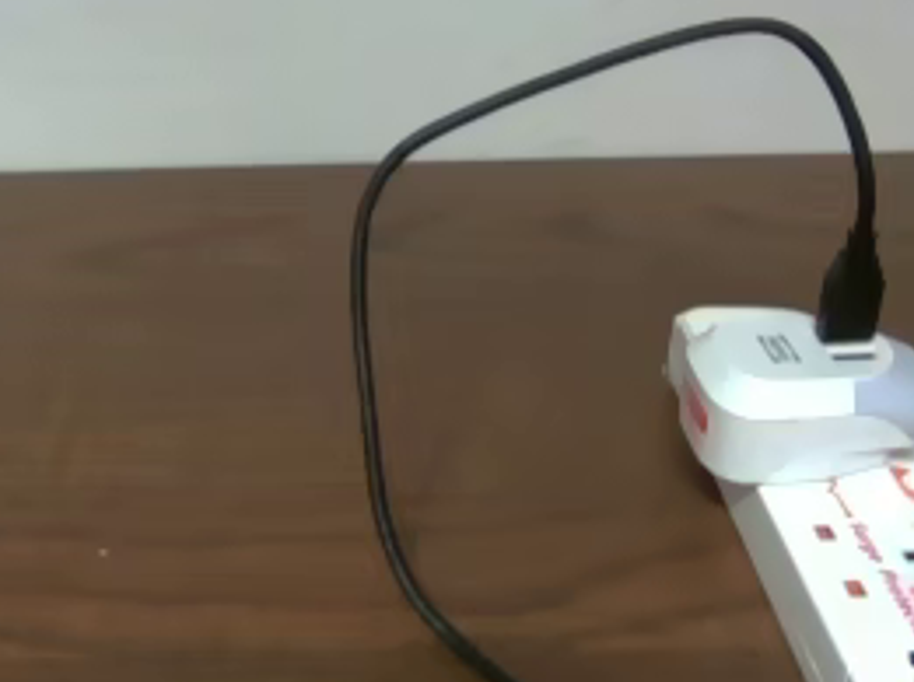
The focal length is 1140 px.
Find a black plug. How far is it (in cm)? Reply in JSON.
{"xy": [849, 302], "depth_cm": 33.9}
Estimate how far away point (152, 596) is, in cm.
33.9
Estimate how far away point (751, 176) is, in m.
0.579
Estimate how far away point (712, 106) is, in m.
0.602
